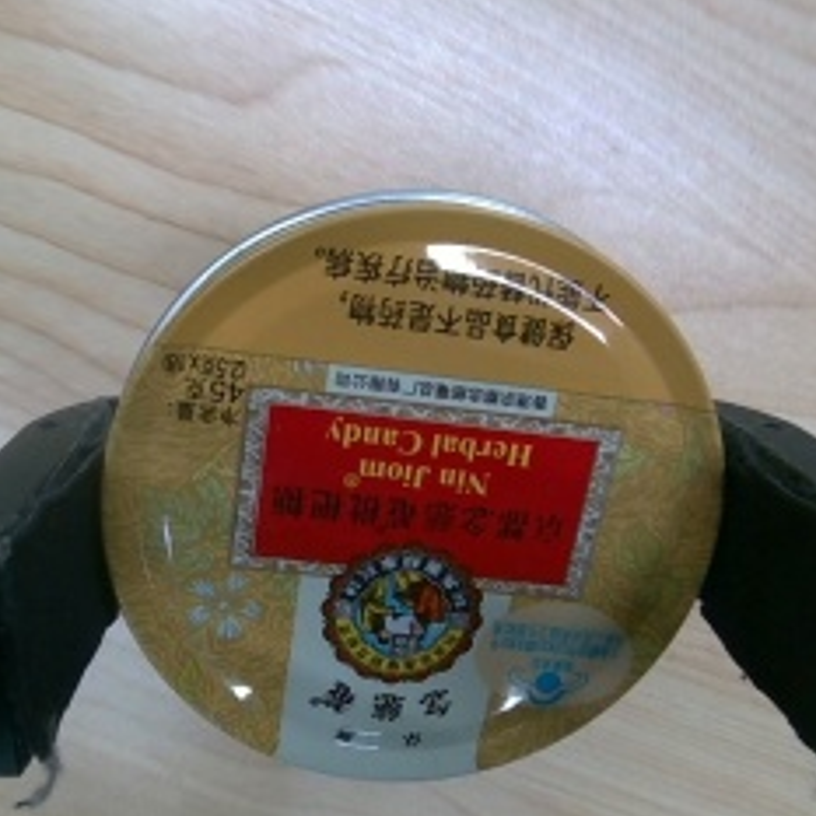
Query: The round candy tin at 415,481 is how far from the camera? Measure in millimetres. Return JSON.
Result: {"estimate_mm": 82}
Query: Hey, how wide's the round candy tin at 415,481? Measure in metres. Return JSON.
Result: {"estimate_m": 0.068}
